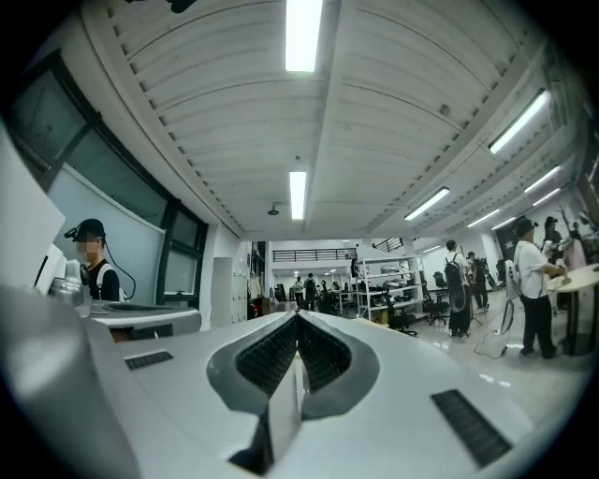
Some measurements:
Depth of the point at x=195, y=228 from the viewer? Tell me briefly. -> Roughly 2.40 meters.
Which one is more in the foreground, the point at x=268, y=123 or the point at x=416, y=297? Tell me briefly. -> The point at x=268, y=123 is the nearer one.
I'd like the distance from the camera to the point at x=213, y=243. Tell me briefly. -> 2.45 meters.
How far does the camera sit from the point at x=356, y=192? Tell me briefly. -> It's about 2.32 meters away.
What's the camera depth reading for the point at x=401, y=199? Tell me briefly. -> Around 2.39 meters.
